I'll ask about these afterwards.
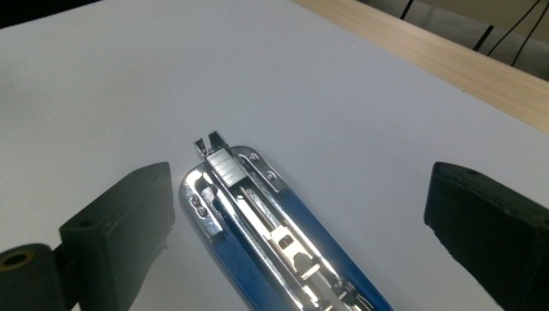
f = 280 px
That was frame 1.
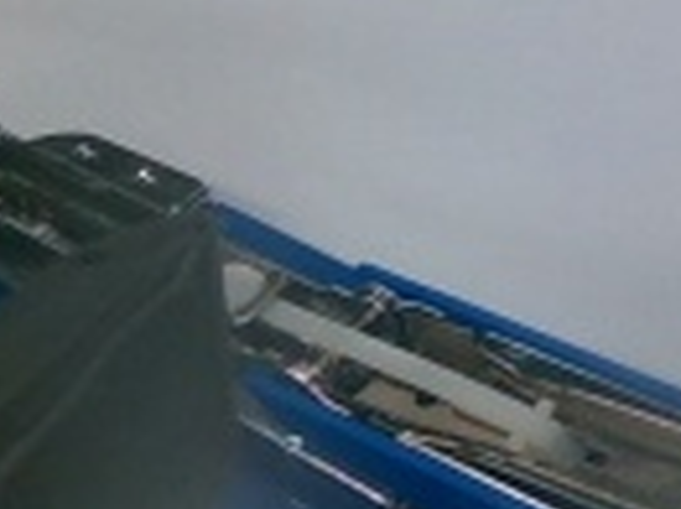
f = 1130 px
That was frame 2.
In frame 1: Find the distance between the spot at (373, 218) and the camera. approximately 6.5 in
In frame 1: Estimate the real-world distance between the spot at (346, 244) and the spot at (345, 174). approximately 1.8 in
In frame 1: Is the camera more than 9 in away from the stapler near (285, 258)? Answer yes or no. no
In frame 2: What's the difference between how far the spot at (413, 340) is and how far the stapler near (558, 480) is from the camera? approximately 0.9 in
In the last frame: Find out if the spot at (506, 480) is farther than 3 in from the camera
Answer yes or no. yes
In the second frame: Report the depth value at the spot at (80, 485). approximately 2.9 in
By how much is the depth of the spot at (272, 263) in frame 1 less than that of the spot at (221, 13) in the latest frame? 6.6 in
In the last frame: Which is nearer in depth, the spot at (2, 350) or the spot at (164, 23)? the spot at (2, 350)
